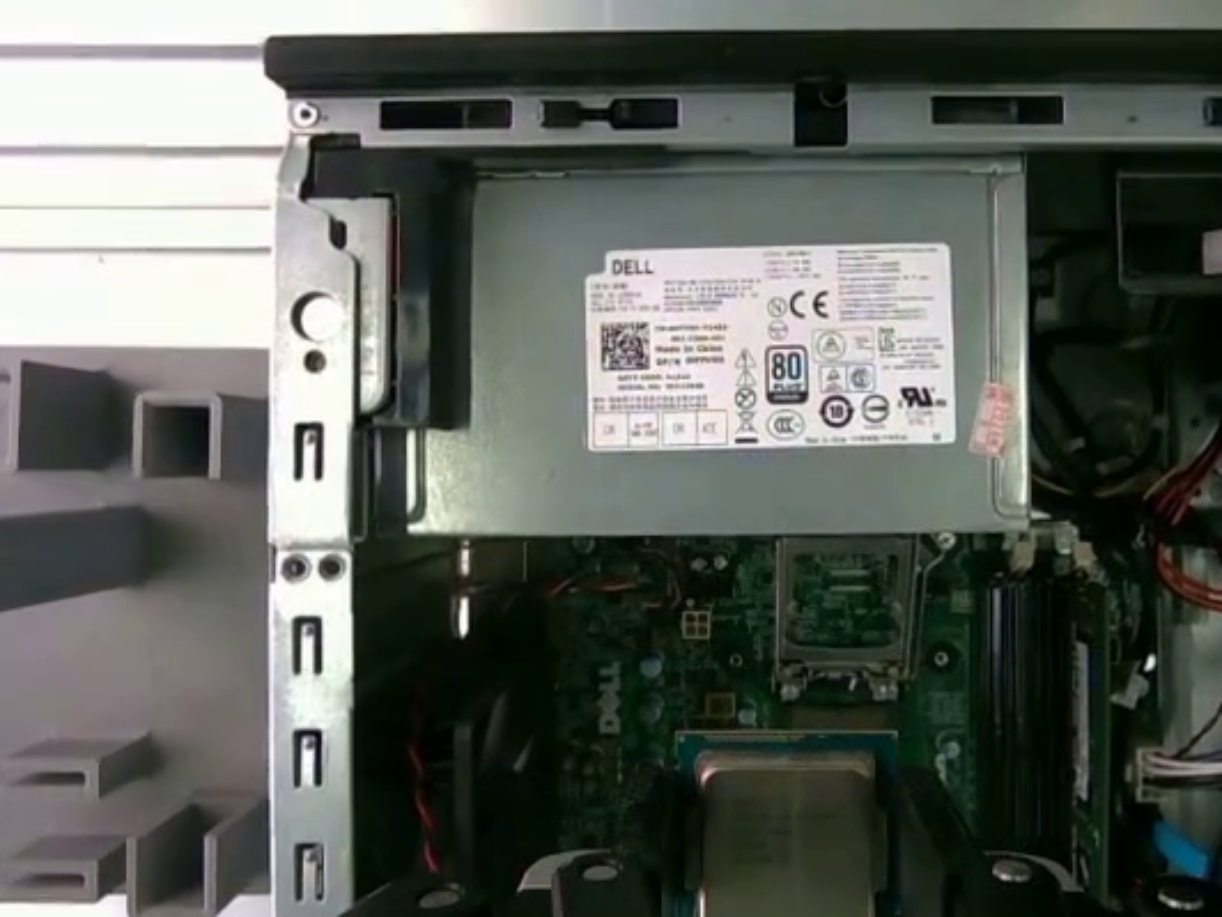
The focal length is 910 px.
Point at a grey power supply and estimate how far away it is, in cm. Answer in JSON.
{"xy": [710, 368], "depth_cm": 19.2}
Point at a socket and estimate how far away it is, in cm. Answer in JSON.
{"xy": [844, 614], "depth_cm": 33.2}
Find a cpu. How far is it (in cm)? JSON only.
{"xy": [786, 849], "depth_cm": 14.9}
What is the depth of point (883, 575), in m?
0.332
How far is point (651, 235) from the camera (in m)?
0.192
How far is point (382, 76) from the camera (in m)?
0.181
